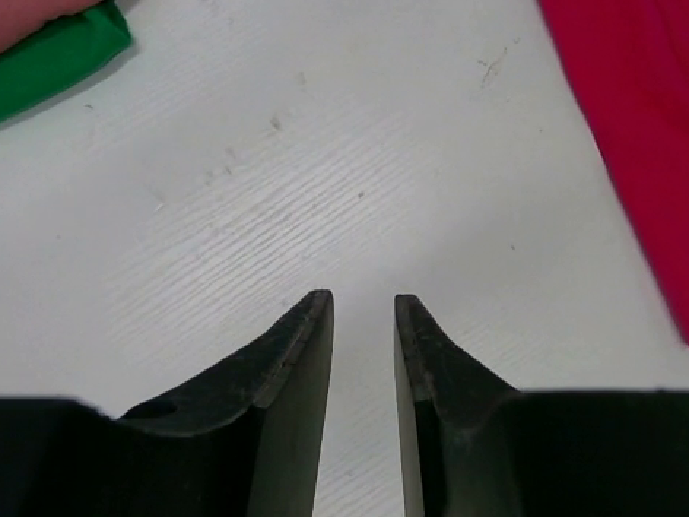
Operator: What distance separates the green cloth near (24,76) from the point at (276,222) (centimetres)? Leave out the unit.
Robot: 15.0
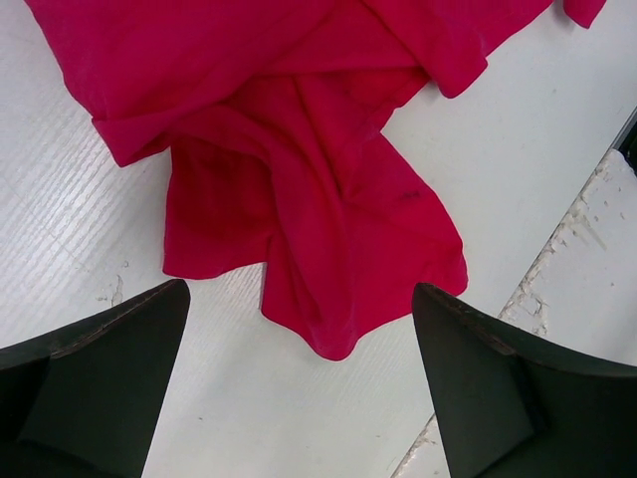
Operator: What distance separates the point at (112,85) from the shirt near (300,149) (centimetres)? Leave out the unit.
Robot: 9.7
